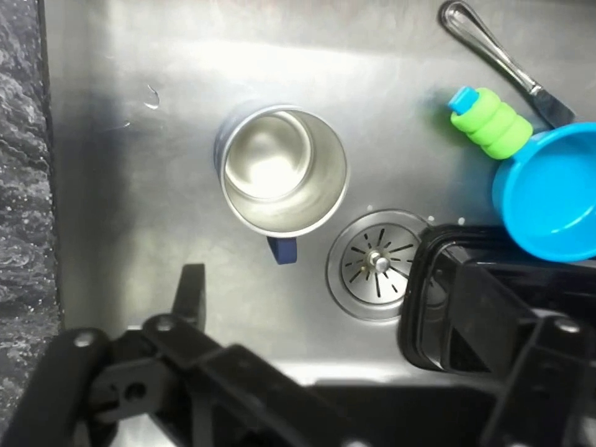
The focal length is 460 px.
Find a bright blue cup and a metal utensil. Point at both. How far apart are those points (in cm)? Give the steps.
Bright blue cup: at (568, 185), depth ~ 40.3 cm
Metal utensil: at (460, 20), depth ~ 36.2 cm
Difference across the image ~ 17.1 cm
Depth difference = 40.3 - 36.2 = 4.1 cm
Total distance = sqrt(difference across the image**2 + depth difference**2) = sqrt(17.1**2 + 4.1**2) = 17.6 cm
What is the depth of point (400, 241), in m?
0.427
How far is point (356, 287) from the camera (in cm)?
43.7
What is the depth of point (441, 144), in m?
0.400
